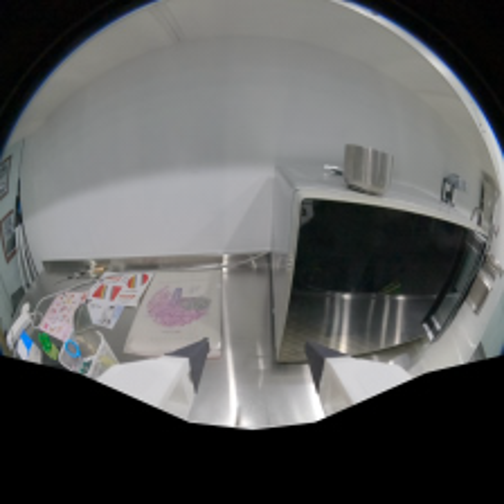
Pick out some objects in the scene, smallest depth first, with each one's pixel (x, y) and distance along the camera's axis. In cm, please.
- metal pot: [367, 169]; 16.6 cm
- microwave oven: [354, 273]; 19.9 cm

